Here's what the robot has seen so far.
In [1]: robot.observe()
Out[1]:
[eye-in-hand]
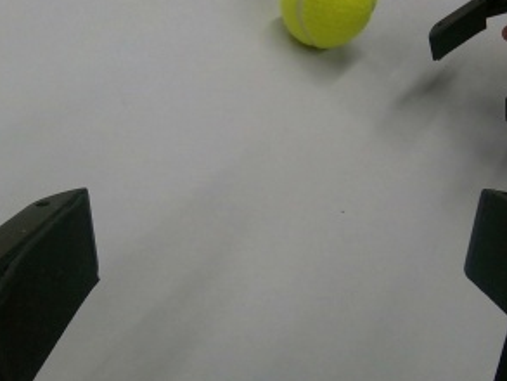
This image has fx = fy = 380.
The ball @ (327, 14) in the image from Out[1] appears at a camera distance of 243 millimetres.
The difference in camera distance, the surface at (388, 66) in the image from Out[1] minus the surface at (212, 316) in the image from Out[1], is 132 millimetres.
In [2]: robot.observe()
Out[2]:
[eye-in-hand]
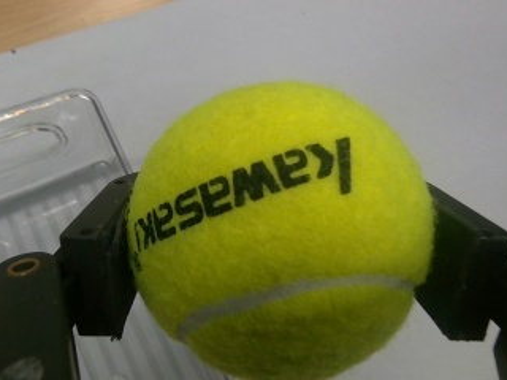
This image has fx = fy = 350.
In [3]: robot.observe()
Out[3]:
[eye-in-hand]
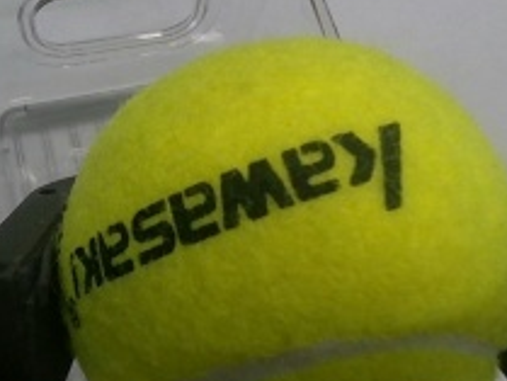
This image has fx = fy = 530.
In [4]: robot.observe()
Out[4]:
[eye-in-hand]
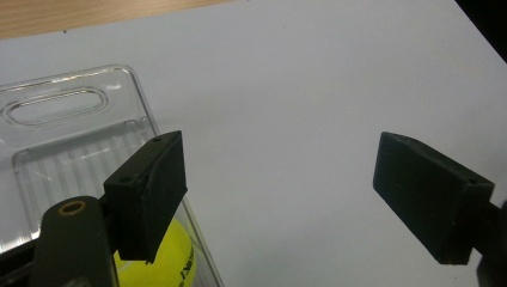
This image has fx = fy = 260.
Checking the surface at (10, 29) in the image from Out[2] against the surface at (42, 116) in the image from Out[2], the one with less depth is the surface at (42, 116) in the image from Out[2].
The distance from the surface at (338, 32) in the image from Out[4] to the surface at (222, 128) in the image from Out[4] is 221 millimetres.
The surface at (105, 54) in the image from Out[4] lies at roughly 252 millimetres from the camera.
